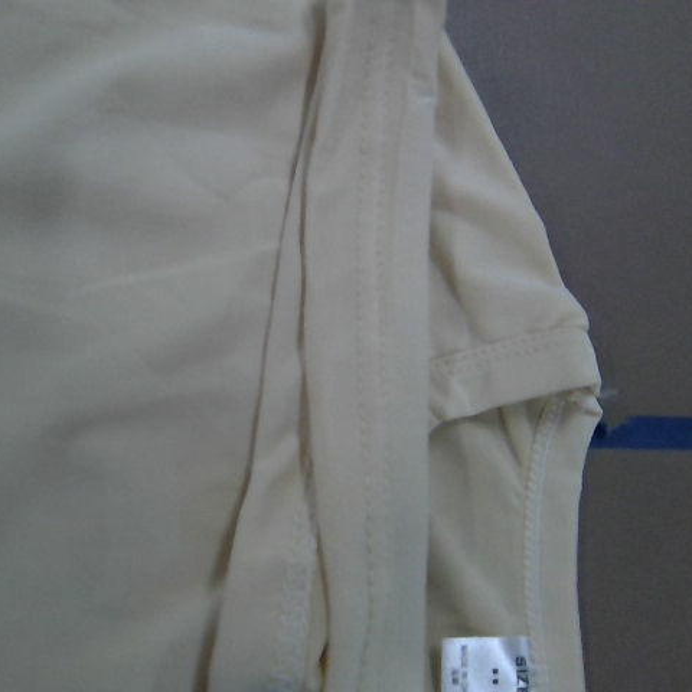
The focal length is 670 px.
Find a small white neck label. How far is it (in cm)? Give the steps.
Location: (479, 663)
Edge pixels: (441, 663), (531, 663)
Apparent span = 531 - 441 = 90 px
Real span ≈ 2.4 cm
Distance from the camera = focal length * real span / apparent span = 670 * 2.4 / 90 = 17.9 cm
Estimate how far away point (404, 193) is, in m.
0.194
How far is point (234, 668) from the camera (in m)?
0.167
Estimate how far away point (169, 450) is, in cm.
17.4
